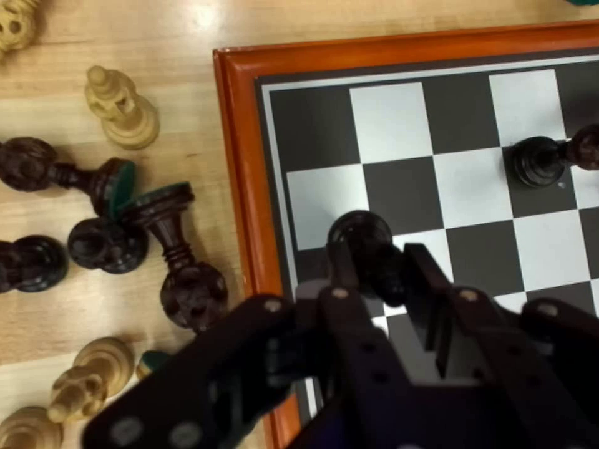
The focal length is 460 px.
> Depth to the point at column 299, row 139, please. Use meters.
0.231 m
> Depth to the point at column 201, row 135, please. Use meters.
0.243 m
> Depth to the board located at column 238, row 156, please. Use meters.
0.233 m
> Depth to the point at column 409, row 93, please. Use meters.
0.241 m
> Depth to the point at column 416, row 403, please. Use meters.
0.079 m
